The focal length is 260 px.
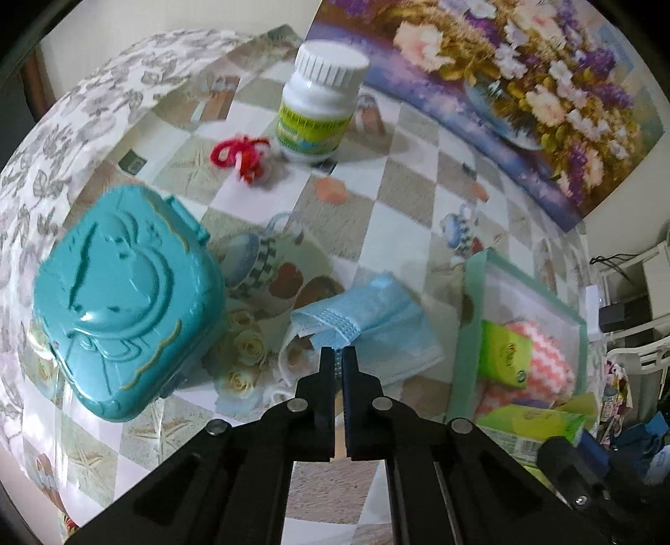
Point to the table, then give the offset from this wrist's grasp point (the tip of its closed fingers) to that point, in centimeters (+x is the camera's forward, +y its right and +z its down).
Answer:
[419,201], offset (10.7, 8.7, -12.1)

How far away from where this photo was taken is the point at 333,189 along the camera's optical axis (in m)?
0.211

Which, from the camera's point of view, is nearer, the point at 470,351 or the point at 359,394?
the point at 359,394

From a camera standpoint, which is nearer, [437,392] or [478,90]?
[437,392]

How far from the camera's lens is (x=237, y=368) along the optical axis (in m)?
0.153

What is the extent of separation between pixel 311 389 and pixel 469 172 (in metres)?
0.331

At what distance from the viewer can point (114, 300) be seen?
6.4cm

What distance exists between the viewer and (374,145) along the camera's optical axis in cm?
24.3

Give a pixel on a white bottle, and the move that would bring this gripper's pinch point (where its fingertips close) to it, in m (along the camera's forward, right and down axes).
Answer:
(318,105), offset (0.016, -0.010, -0.163)

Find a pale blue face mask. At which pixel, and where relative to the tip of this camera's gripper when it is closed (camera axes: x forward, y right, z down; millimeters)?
[377,323], offset (16, 26, -14)

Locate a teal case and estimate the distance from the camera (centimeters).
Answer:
(121, 305), 6.5 centimeters

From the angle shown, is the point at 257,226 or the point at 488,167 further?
the point at 488,167

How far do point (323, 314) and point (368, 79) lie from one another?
1.139 feet

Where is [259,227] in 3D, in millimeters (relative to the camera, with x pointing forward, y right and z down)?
(183, -55, -45)

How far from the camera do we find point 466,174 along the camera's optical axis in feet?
0.918

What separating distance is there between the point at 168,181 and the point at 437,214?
25.5 centimetres

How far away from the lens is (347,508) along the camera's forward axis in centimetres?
14.1

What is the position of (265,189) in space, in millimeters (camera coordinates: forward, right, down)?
(192, -55, -80)

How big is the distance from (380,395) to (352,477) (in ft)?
0.383

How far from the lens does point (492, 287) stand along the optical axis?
0.768ft

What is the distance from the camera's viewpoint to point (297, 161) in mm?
204
